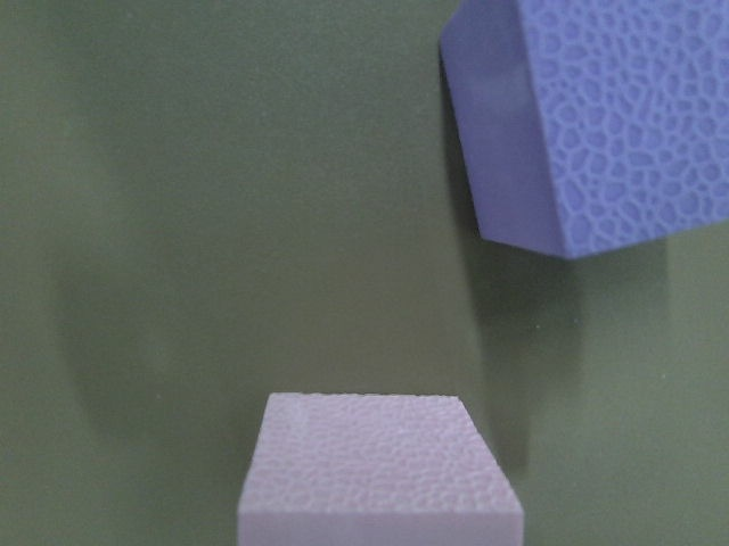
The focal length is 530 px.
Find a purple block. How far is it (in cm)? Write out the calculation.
Location: (353, 469)
Edge pixels: (250, 469), (499, 469)
Span in pixels = 499 − 250 = 249 px
Real span ≈ 5.9 cm
Distance from the camera = focal length × real span ÷ span in pixels = 530 × 5.9 ÷ 249 = 12.6 cm
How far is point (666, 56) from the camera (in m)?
0.097
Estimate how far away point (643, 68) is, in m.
0.098
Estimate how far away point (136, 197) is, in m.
0.154
